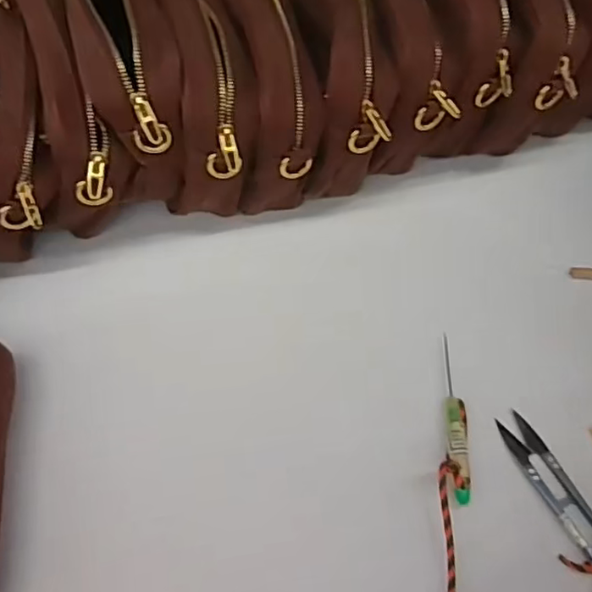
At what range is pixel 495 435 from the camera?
14.65 inches

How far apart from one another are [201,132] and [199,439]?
284 millimetres

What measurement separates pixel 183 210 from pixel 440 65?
21.3cm

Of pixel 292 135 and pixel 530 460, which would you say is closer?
pixel 530 460

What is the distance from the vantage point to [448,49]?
40.5 centimetres

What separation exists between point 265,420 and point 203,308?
12.2 centimetres

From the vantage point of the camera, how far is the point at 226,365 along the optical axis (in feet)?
1.813

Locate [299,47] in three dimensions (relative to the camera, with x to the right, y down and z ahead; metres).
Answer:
(0.003, -0.173, 0.413)

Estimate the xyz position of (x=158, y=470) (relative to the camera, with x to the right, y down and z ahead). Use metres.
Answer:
(-0.125, 0.161, 0.526)

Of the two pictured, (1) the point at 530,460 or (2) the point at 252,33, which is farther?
(2) the point at 252,33

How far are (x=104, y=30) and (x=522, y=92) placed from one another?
0.948ft

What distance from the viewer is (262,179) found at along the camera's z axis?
428 mm

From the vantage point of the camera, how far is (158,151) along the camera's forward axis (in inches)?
15.51

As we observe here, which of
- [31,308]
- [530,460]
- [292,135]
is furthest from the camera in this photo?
[31,308]

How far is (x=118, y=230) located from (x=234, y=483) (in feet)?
0.830

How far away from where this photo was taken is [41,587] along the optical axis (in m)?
0.471

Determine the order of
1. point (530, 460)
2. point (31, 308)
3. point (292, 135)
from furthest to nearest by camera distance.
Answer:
point (31, 308)
point (292, 135)
point (530, 460)

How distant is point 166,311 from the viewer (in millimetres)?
542

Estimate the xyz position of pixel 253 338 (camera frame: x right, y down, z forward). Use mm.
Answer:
(-40, 41, 552)

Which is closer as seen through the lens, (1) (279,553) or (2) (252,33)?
(2) (252,33)

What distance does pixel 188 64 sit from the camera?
38.7cm

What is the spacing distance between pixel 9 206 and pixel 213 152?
0.460 ft

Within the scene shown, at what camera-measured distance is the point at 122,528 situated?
0.507 m
